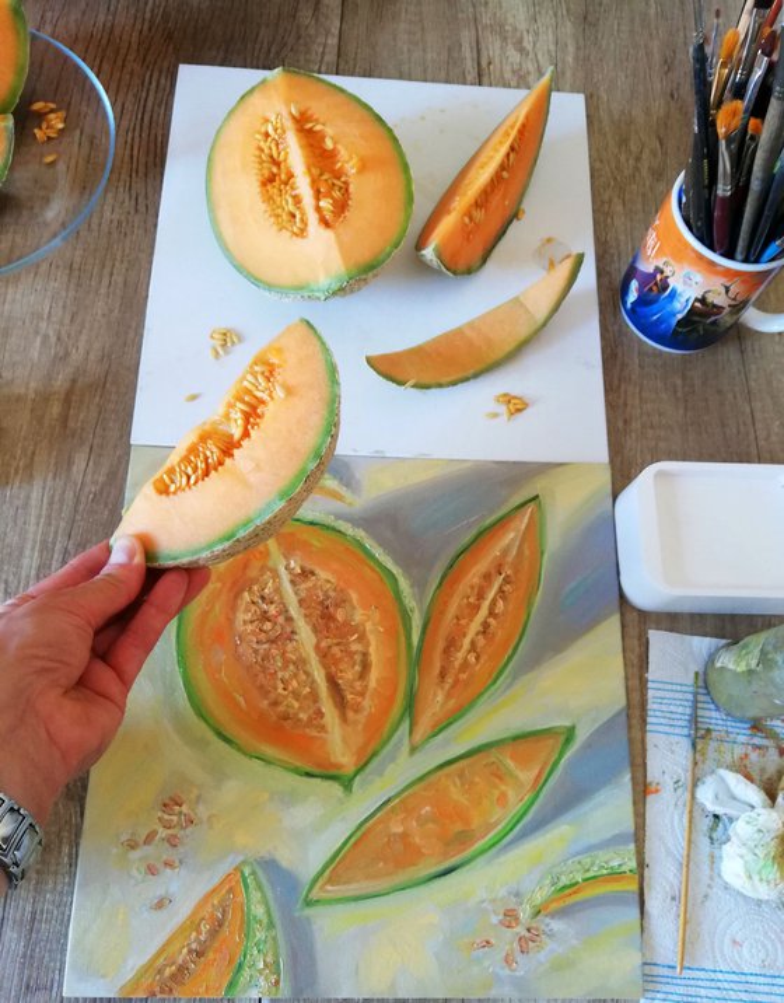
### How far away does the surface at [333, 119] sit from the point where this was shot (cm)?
84.5 cm

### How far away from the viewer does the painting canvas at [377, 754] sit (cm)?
76.9 cm

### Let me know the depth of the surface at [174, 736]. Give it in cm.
76.2 cm

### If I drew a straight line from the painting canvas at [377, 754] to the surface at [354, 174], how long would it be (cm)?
34.5 cm

